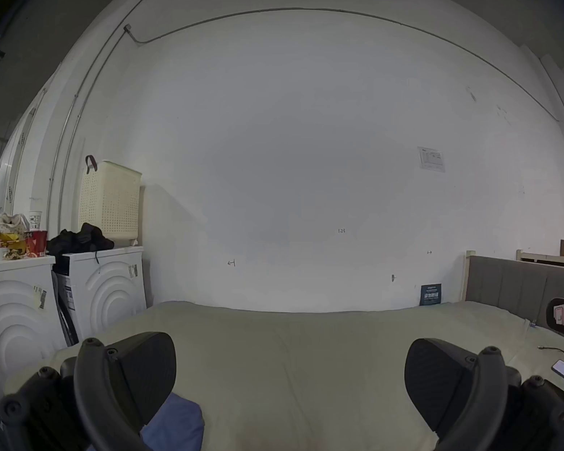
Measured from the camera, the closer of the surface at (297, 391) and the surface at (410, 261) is the surface at (297, 391).
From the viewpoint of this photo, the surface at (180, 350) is 59.5cm away.
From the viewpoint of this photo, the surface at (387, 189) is 113.1cm away.
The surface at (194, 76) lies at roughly 131.5cm from the camera.
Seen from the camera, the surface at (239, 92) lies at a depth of 125.5cm.
